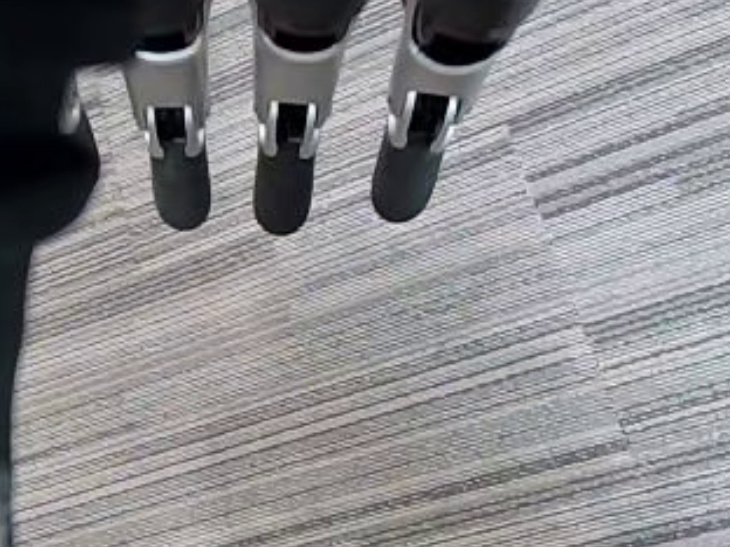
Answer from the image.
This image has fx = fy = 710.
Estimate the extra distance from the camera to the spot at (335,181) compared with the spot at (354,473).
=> Roughly 3.6 in.
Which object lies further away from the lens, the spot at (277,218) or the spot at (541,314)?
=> The spot at (541,314).
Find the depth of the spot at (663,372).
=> Roughly 23.2 in.
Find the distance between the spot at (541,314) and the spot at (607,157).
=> Roughly 5.7 in.
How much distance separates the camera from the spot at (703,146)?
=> Roughly 25.5 in.
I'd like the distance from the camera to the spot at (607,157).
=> Roughly 25.7 in.
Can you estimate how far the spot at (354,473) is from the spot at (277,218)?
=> Roughly 16.6 in.
